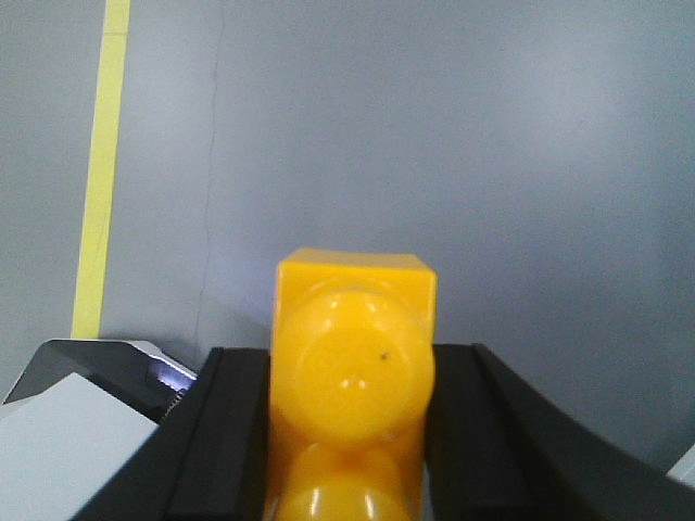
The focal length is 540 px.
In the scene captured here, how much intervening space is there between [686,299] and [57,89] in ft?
4.382

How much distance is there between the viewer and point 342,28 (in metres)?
1.157

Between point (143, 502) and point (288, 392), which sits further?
point (288, 392)

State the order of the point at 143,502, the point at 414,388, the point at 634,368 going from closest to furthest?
the point at 143,502, the point at 414,388, the point at 634,368

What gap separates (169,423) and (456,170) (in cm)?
104.6

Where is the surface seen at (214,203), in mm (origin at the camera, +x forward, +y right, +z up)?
(1079, -258, 77)

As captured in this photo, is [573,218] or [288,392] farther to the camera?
[573,218]

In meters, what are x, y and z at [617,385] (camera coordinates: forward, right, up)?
(1.024, 0.515, -0.272)

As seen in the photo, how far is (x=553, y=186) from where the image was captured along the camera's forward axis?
1.092 meters

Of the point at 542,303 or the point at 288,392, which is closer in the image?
the point at 288,392

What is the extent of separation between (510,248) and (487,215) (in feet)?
0.260

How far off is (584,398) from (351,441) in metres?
1.049

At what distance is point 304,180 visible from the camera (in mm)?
1088

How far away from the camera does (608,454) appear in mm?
84

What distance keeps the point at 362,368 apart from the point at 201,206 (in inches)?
40.13

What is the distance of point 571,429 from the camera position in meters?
0.092

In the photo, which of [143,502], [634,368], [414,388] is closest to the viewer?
[143,502]

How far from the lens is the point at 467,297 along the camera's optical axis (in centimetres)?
104.9

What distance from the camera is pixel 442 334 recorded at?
1025 mm

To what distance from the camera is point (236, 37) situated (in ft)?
3.770

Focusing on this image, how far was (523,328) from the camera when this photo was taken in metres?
1.041

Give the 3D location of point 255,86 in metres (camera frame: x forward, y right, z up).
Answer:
(1.126, -0.183, 0.324)
